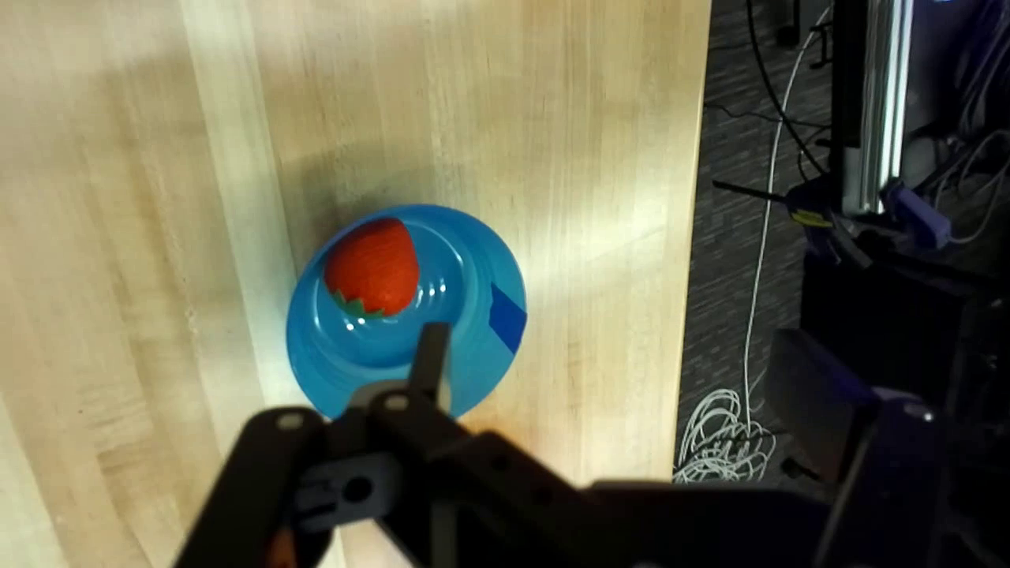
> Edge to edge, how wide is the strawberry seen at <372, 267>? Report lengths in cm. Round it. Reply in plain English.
Roughly 4 cm.
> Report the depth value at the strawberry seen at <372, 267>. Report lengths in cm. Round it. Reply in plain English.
27 cm from the camera.
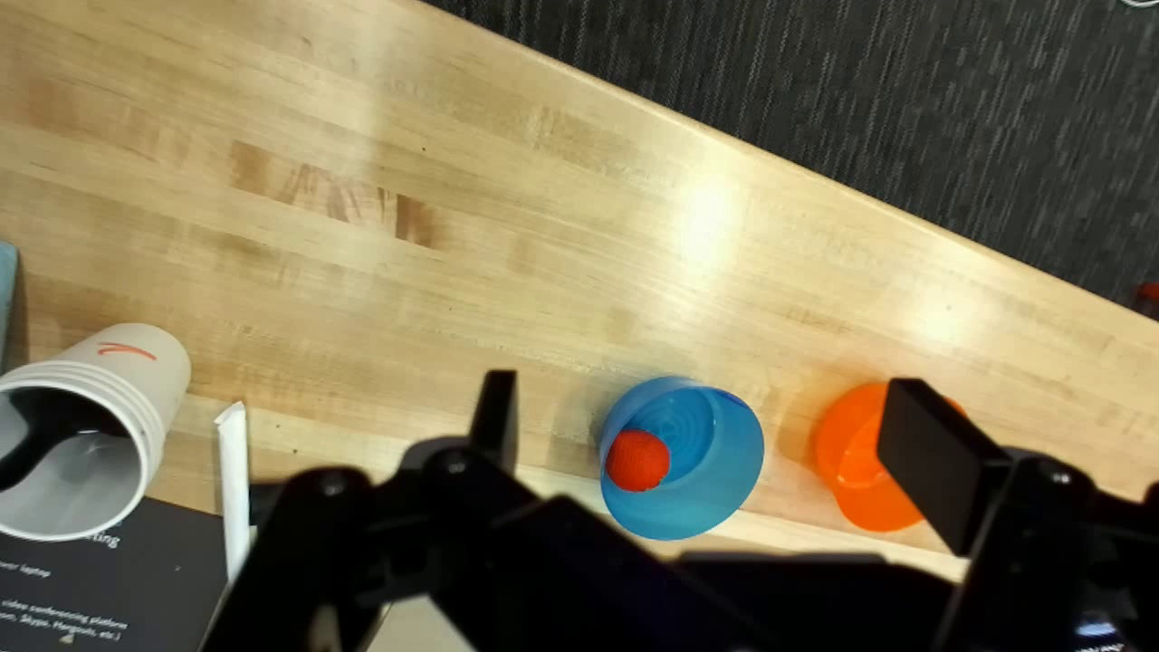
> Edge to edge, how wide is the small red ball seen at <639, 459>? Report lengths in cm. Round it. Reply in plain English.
Roughly 4 cm.
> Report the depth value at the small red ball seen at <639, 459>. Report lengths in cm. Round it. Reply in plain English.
45 cm from the camera.
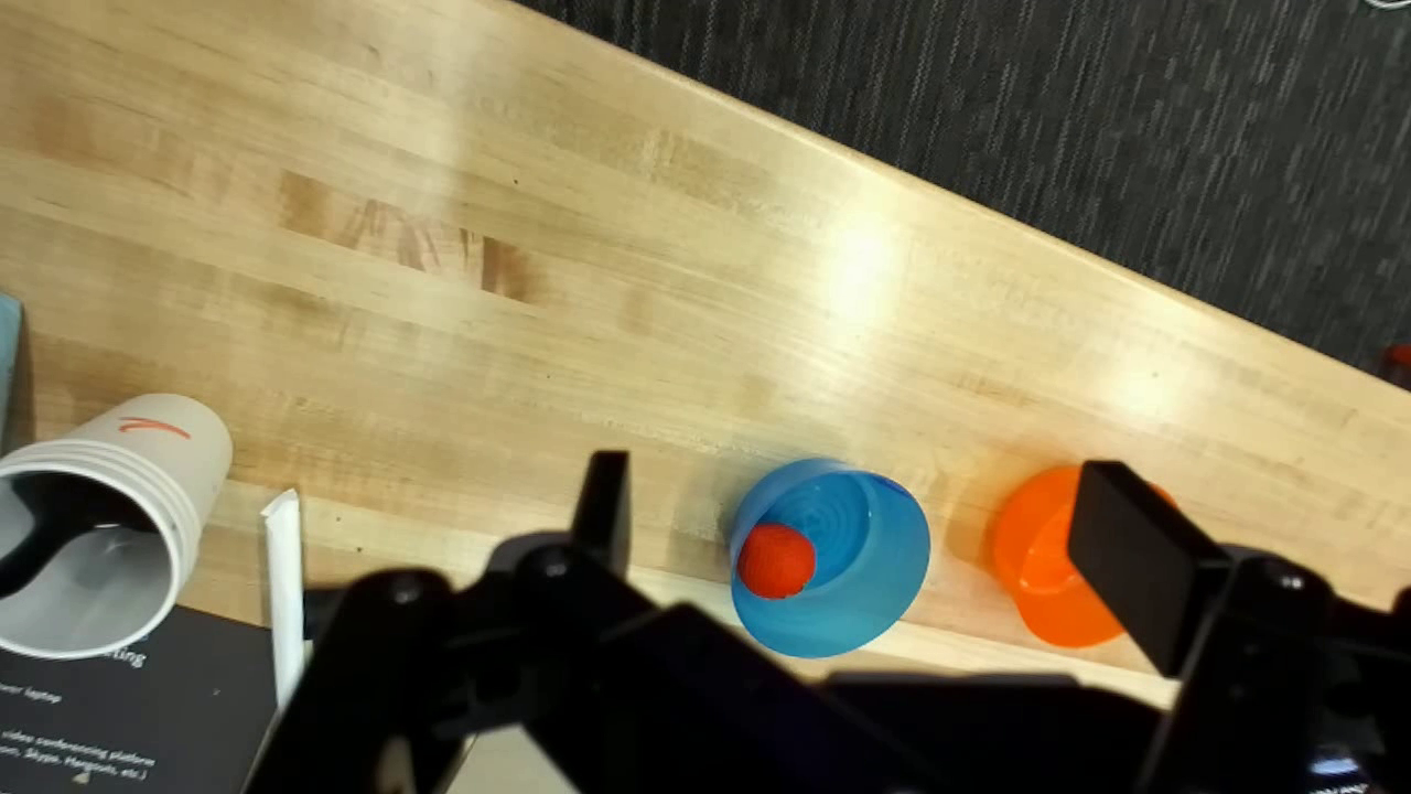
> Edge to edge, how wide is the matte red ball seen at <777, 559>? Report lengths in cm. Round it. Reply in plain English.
Roughly 4 cm.
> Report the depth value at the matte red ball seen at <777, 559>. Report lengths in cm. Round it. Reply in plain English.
45 cm from the camera.
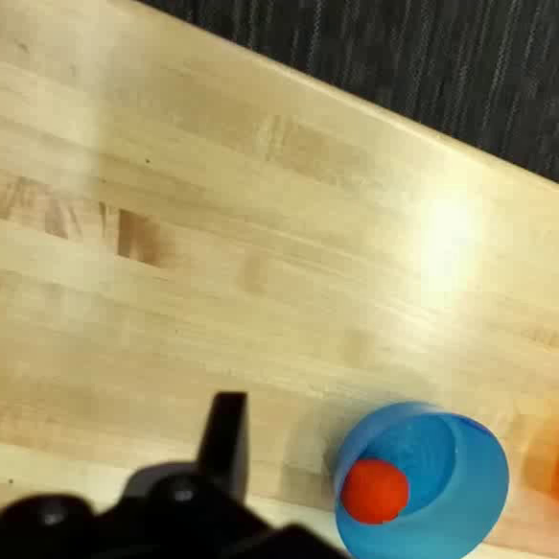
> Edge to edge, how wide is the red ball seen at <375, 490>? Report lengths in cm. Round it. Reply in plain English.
Roughly 4 cm.
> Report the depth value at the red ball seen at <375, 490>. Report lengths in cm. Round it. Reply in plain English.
45 cm from the camera.
